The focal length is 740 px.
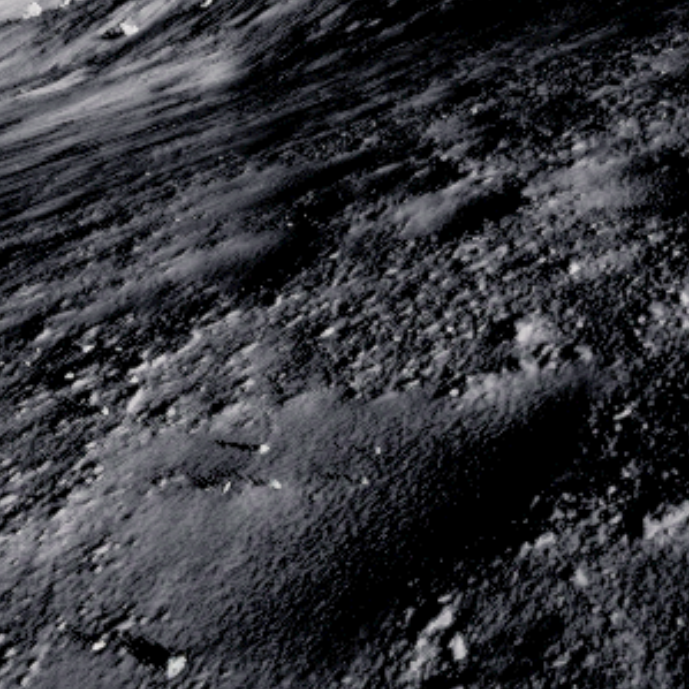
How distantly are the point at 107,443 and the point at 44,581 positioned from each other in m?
0.75

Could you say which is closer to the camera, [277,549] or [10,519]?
[277,549]

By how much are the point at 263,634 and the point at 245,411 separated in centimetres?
113

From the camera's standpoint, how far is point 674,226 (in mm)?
3345

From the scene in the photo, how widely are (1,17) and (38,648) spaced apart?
290 feet

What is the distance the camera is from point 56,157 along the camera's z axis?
1293cm

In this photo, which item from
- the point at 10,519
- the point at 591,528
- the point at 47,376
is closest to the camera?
the point at 591,528

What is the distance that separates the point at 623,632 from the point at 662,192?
9.04ft

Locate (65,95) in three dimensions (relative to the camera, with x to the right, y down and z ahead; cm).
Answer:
(-902, -795, 2383)

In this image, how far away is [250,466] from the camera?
2452mm

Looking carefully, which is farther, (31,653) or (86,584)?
(86,584)

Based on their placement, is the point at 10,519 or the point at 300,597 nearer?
the point at 300,597

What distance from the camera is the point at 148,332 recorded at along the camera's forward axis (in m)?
3.76

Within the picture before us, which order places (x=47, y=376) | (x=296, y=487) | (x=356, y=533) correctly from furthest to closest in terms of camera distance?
(x=47, y=376)
(x=296, y=487)
(x=356, y=533)

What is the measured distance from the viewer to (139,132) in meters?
13.5

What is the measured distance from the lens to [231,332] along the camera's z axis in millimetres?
3504

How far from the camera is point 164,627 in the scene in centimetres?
188

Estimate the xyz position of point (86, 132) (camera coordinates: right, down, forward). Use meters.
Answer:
(-5.45, -4.42, 15.53)

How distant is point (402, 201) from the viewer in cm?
470

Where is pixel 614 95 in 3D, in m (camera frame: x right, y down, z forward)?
(2.02, -1.86, 5.75)

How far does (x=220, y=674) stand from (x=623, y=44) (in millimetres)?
7537

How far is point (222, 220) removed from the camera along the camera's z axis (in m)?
5.40

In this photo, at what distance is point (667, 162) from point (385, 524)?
3.03 m
